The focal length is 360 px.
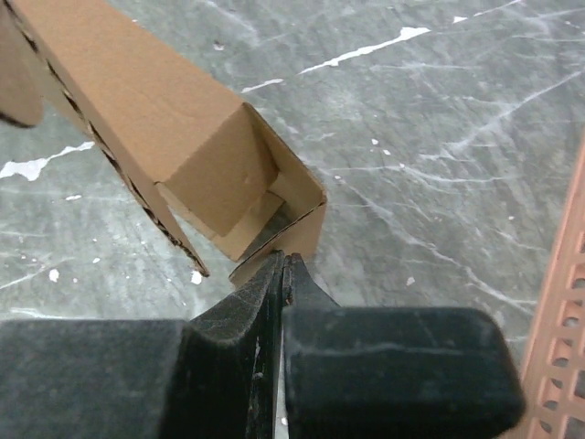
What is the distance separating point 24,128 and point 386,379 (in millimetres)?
319

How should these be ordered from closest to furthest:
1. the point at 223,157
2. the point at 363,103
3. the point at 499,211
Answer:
1. the point at 223,157
2. the point at 499,211
3. the point at 363,103

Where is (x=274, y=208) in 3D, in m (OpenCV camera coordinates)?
(-0.014, -0.005, 0.206)

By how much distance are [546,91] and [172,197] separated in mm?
251

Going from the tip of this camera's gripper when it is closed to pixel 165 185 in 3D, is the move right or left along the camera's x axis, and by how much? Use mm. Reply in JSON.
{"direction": "left", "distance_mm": 49}

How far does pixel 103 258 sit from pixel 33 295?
5.0 cm

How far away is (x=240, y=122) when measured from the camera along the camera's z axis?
151 mm

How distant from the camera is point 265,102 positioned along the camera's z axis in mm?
252

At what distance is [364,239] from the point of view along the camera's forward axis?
0.224 metres

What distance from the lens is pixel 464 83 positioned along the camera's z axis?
0.247 m

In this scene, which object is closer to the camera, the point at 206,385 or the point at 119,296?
the point at 206,385

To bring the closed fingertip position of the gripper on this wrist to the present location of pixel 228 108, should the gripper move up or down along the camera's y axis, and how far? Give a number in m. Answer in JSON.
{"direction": "up", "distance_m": 0.062}

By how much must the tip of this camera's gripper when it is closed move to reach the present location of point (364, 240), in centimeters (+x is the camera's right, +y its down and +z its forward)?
(4.3, -0.2, 7.4)

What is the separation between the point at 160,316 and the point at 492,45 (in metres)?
0.291

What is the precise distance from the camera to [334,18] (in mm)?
267

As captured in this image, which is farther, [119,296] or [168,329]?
[119,296]

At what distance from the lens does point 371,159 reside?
23.7 cm

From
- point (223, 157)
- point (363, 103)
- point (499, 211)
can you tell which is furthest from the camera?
point (363, 103)

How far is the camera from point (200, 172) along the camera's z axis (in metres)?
0.147

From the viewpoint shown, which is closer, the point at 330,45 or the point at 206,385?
the point at 206,385

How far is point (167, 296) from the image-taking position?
22.2 cm

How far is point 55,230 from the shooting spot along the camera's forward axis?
0.238 m

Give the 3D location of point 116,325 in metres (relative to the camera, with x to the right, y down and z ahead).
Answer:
(-0.017, 0.010, 0.034)

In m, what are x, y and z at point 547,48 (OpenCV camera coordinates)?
(0.175, -0.119, 0.250)

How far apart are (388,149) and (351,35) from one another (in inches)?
3.72

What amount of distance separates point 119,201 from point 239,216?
4.62 inches

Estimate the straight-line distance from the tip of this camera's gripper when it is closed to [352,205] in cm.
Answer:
9.2
